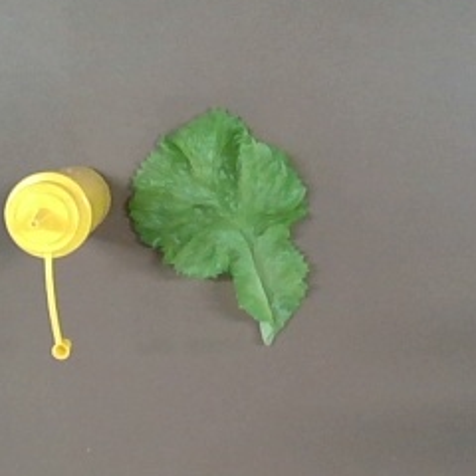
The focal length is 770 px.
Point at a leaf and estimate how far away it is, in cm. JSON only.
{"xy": [217, 203], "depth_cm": 54.8}
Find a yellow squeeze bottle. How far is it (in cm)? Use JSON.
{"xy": [54, 209], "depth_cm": 41.2}
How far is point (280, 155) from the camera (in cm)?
53.7
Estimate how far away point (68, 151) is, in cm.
55.5
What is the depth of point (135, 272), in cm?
57.2
